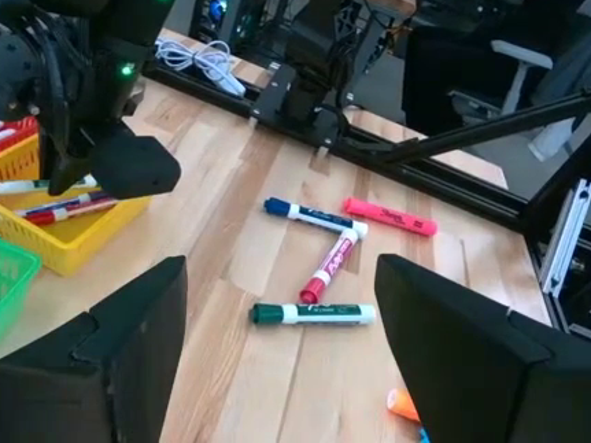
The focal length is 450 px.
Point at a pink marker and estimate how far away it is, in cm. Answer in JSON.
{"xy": [357, 207], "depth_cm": 53.7}
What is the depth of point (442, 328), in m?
0.08
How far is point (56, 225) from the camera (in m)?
0.40
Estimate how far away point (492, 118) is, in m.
0.56
